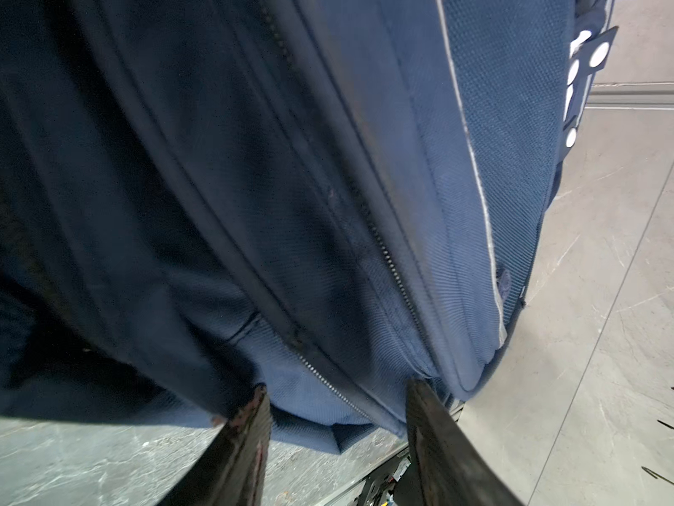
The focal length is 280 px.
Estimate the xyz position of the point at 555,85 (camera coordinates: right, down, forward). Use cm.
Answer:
(8.4, -6.0, 10.5)

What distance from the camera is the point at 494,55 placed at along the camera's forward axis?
0.088 m

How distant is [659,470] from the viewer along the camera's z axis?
502mm

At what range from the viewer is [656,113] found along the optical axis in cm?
55.9

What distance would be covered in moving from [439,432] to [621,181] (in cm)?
79.4

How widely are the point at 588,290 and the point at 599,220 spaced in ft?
0.470

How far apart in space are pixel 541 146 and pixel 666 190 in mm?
704

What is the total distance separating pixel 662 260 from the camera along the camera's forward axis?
53.2 centimetres

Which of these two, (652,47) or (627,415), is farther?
(627,415)

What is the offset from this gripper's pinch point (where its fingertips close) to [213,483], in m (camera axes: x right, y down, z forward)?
(-0.025, -0.004, -0.036)

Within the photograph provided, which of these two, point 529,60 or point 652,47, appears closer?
point 529,60

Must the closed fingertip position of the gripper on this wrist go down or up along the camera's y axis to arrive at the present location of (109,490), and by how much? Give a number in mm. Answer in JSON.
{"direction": "down", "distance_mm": 66}

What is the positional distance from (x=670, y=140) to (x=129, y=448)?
915mm

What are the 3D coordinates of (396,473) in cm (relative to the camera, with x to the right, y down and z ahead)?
(9.0, 30.9, 43.5)

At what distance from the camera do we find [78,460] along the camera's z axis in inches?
5.35

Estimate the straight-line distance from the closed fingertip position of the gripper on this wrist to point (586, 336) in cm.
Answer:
72.7

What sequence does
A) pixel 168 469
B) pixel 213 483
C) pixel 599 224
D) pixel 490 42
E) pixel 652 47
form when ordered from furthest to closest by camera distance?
1. pixel 599 224
2. pixel 652 47
3. pixel 168 469
4. pixel 490 42
5. pixel 213 483

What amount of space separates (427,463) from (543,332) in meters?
0.730

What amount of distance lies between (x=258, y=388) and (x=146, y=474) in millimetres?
130

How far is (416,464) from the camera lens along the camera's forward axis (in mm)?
80

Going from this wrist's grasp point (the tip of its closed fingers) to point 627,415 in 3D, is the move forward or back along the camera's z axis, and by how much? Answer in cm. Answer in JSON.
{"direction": "forward", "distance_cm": 43.9}

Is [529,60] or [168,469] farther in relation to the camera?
[168,469]

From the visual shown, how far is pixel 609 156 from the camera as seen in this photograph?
60.1 cm

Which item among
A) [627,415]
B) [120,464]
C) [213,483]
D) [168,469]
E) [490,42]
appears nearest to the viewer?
[213,483]

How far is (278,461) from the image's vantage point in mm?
240

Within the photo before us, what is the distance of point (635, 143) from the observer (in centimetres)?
57.7

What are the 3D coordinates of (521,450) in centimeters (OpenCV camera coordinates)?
(41.1, 40.9, 63.7)
